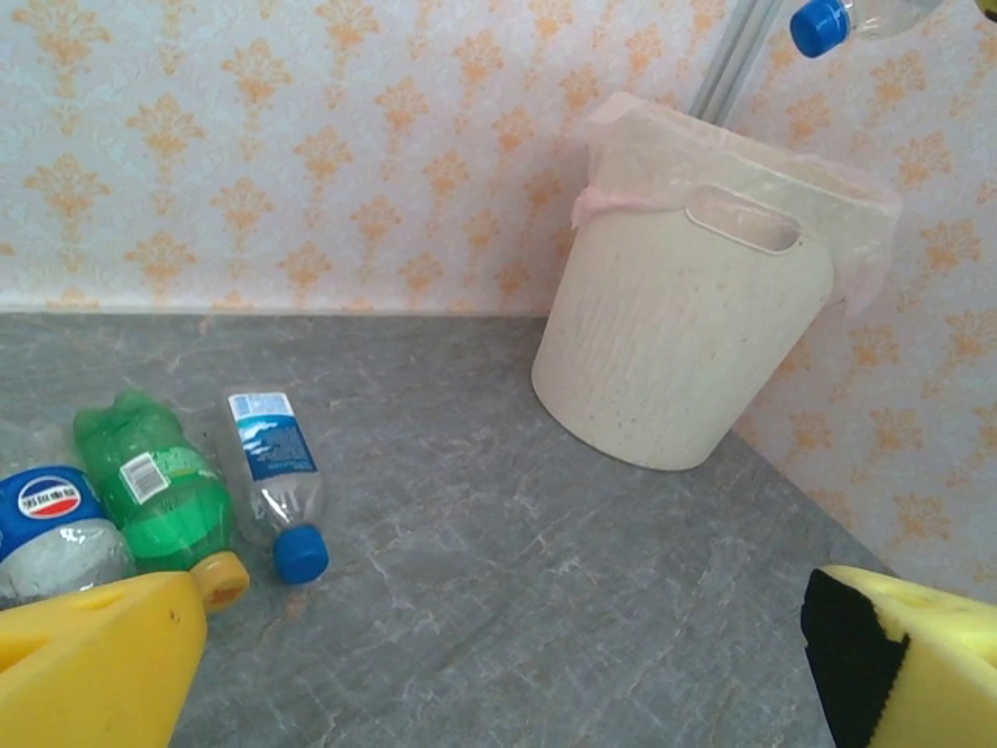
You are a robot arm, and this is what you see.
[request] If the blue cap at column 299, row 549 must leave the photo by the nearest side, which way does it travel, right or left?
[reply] left
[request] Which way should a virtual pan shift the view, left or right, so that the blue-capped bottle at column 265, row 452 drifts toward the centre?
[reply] left
